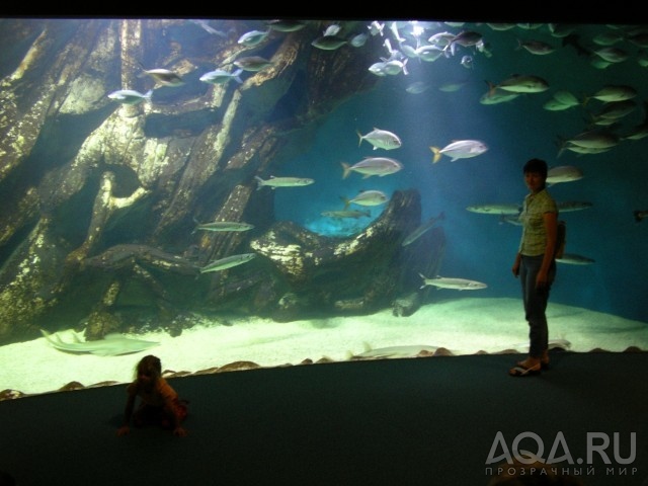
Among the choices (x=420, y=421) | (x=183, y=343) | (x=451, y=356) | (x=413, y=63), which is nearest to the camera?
(x=420, y=421)

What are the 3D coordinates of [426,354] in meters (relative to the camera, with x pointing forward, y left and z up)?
(4.25, -1.06, -1.15)

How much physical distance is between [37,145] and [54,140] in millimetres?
390

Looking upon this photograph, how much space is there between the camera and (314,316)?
8914mm

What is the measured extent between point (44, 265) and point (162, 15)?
7350 mm

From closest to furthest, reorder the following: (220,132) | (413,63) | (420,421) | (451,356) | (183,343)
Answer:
(420,421), (451,356), (183,343), (220,132), (413,63)

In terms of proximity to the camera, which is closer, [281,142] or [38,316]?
[38,316]

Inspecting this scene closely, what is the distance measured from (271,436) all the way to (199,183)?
715 centimetres

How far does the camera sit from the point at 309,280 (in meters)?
8.43

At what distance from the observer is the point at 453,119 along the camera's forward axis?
1719cm

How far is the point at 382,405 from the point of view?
2988mm

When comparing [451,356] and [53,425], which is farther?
[451,356]

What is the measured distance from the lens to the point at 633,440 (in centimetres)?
240

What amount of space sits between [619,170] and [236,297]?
32.5ft

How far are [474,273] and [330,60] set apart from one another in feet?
31.4

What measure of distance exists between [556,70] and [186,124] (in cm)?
1033

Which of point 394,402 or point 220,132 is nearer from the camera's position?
point 394,402

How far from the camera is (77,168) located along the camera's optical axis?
344 inches

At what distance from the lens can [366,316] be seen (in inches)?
356

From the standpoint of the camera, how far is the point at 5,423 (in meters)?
2.94

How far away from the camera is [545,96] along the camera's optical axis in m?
12.8

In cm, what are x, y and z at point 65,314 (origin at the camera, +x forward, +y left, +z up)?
(808, 505, -139)

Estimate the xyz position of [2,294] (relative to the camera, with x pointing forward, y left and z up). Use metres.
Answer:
(7.62, 5.93, -0.94)
